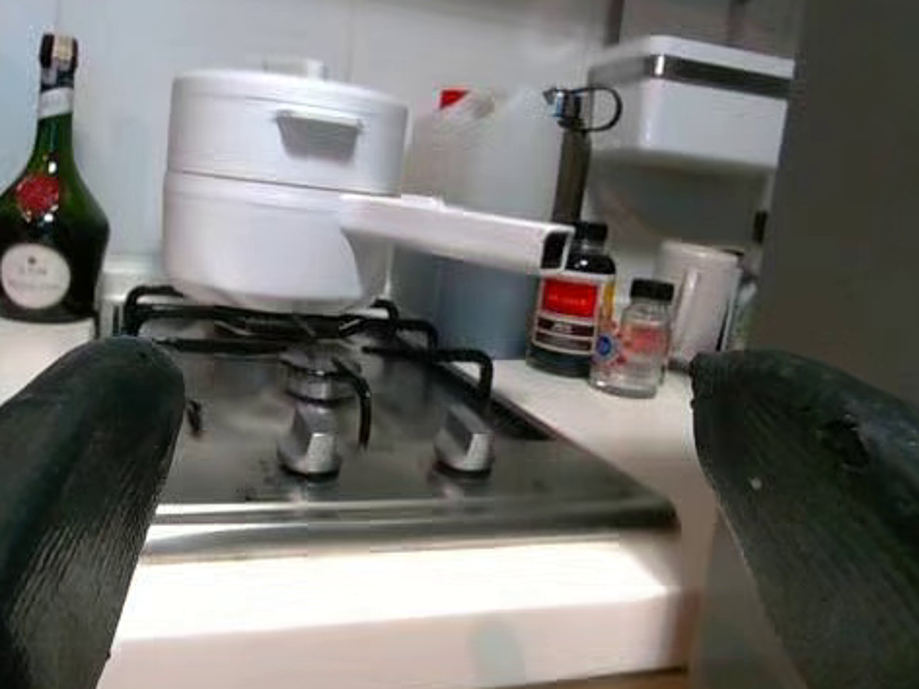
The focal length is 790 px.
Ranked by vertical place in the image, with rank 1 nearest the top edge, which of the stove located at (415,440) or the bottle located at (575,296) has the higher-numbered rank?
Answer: The stove.
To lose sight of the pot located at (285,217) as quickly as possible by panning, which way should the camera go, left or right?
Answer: Right.
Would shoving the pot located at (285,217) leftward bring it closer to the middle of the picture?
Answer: No.
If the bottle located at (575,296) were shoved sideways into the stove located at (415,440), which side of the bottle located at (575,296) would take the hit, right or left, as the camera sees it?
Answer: Left.
